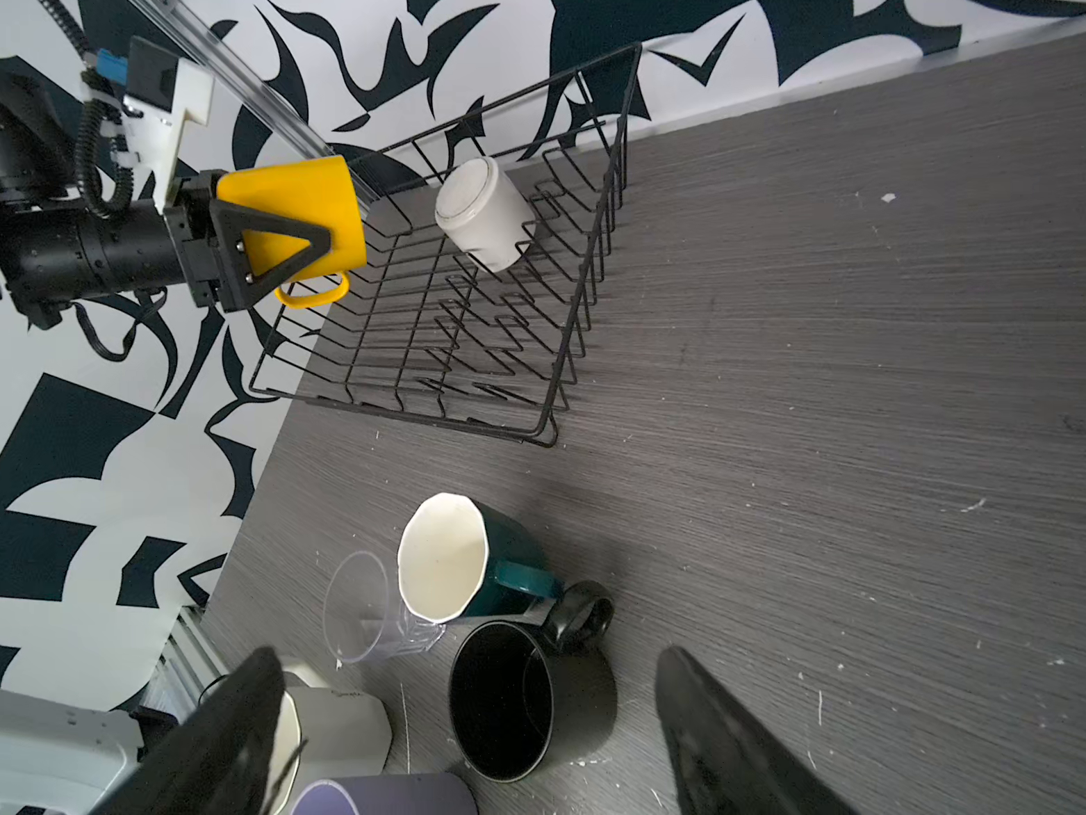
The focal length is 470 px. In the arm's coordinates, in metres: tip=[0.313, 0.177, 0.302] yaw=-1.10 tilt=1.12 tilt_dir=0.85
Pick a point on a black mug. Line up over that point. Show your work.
Black mug: pixel (511, 702)
Where the gripper would land: (758, 688)
Gap right in the picture ~ -0.163 m
Gap up in the picture ~ -0.009 m
Picture right, in the arm's axes = (cos(yaw), sin(yaw)) = (cos(-1.10), sin(-1.10)) = (0.454, -0.891)
Picture up, in the arm's axes = (-sin(yaw), cos(yaw)) = (0.891, 0.454)
Move = gap right * picture right + gap up * picture up = -0.163 * (0.454, -0.891) + (-0.009) * (0.891, 0.454) = (-0.082, 0.141) m
Target = tip + move = (0.313, 0.177) + (-0.082, 0.141) = (0.231, 0.318) m
Distance to move = sqrt((-0.082)**2 + 0.141**2) = 0.163 m
Lined up before moving (within 0.02 m)? 0.163 >= 0.02, so no
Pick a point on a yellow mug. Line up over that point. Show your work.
Yellow mug: pixel (295, 196)
Where the gripper would land: (758, 688)
Gap right in the picture ~ -0.175 m
Gap up in the picture ~ 0.283 m
Picture right, in the arm's axes = (cos(yaw), sin(yaw)) = (cos(-1.10), sin(-1.10)) = (0.454, -0.891)
Picture up, in the arm's axes = (-sin(yaw), cos(yaw)) = (0.891, 0.454)
Move = gap right * picture right + gap up * picture up = -0.175 * (0.454, -0.891) + 0.283 * (0.891, 0.454) = (0.173, 0.284) m
Target = tip + move = (0.313, 0.177) + (0.173, 0.284) = (0.486, 0.461) m
Distance to move = sqrt(0.173**2 + 0.284**2) = 0.333 m
Lined up before moving (within 0.02 m)? 0.333 >= 0.02, so no
